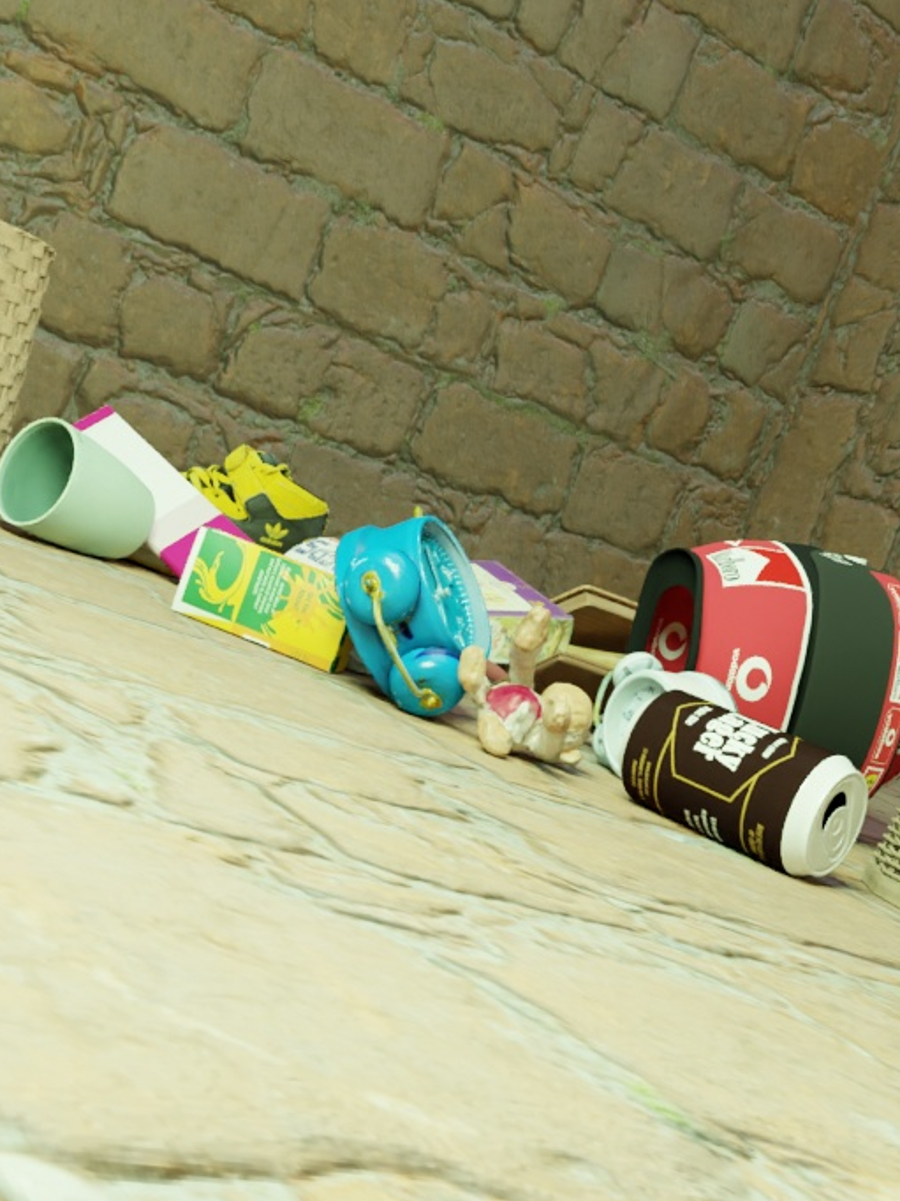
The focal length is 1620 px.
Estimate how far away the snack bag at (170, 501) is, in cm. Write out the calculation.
Edge pixels: (103, 406), (244, 539)
Actual size ≈ 15.4 cm
Size in the image = √((244 - 103)² + (539 - 406)²) = 194 px
Distance = focal length · actual size / size in the image = 1620 · 15.4 / 194 = 128.6 cm
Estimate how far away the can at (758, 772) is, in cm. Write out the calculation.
Edge pixels: (627, 735), (860, 832)
Actual size ≈ 14.3 cm
Size in the image = √((860 - 627)² + (832 - 735)²) = 252 px
Distance = focal length · actual size / size in the image = 1620 · 14.3 / 252 = 91.9 cm
